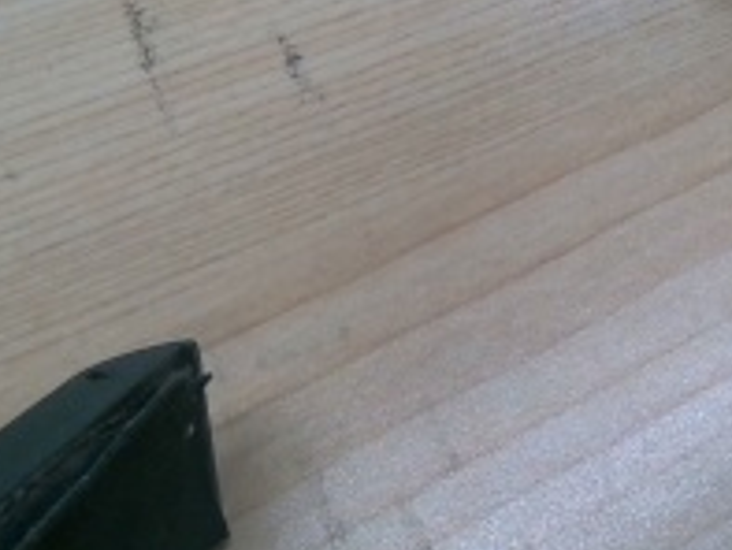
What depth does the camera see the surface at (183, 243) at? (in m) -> 0.122 meters.
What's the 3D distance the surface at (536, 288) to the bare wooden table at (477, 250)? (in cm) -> 1.0 centimeters.
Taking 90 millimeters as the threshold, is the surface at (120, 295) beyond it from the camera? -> Yes.
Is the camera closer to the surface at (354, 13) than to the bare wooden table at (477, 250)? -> No.
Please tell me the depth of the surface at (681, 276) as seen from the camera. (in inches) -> 4.2 inches.
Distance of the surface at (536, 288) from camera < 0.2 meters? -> Yes.
